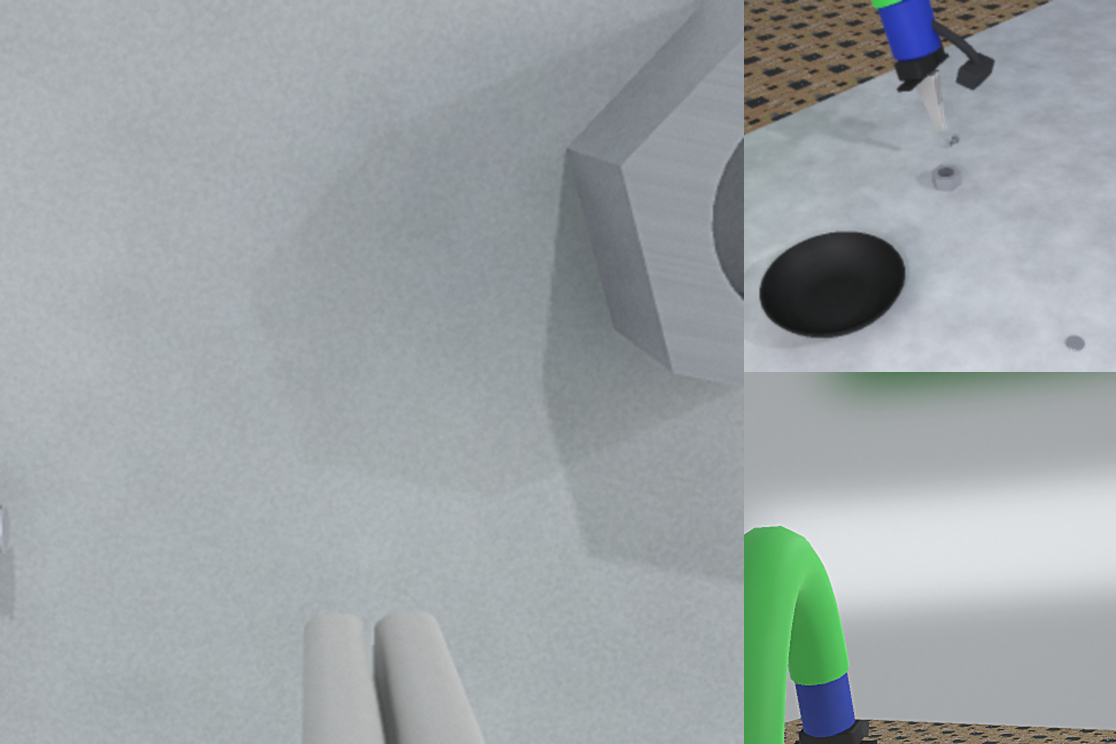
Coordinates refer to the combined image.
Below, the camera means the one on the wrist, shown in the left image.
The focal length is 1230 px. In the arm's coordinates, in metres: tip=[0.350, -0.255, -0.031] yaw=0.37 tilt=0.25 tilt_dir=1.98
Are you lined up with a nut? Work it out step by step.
Nut: at (670, 186)
Where the gripper would land: (314, 444)
Gap right in the image ≈ 0.035 m
Gap up in the image ≈ 0.032 m
Image right, in the arm's axes = (cos(yaw), sin(yaw)) = (cos(0.37), sin(0.37)) = (0.932, 0.362)
Image up, in the arm's axes = (-sin(yaw), cos(yaw)) = (-0.362, 0.932)
Move = gap right × image right + gap up × image up = 0.035 × (0.932, 0.362) + 0.032 × (-0.362, 0.932) = (0.021, 0.042) m
New position = tip + move = (0.350, -0.255) + (0.021, 0.042) = (0.371, -0.213) m
Distance to move = √(0.021² + 0.042²) = 0.047 m
Lined up (within 0.02 m)? 0.047 ≥ 0.02, so no
